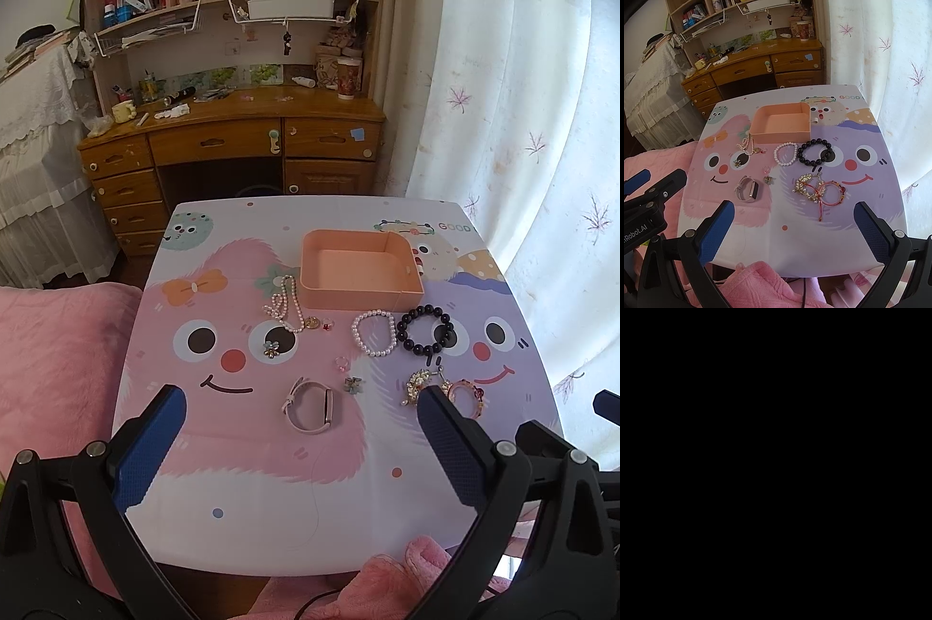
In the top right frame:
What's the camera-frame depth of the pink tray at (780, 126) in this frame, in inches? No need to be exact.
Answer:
The camera is 19 in from the pink tray at (780, 126).
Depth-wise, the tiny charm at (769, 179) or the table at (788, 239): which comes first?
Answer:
The closer one is the table.
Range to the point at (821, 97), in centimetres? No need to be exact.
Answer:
Approximately 53 cm.
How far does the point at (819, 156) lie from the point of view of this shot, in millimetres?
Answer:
389 mm, roughly.
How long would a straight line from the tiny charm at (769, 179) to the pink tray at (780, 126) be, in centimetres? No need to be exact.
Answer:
About 19 cm, straight-line.
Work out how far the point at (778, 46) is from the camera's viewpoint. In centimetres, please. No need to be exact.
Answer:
89 cm, roughly.
